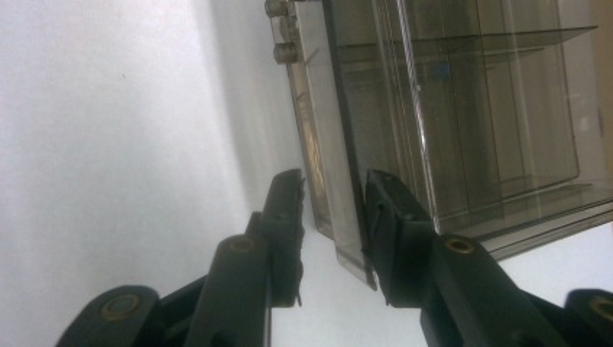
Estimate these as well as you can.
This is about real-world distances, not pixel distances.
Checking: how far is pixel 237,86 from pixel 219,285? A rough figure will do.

15 cm

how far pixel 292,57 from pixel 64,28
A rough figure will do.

12 cm

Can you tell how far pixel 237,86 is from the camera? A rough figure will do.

19 cm

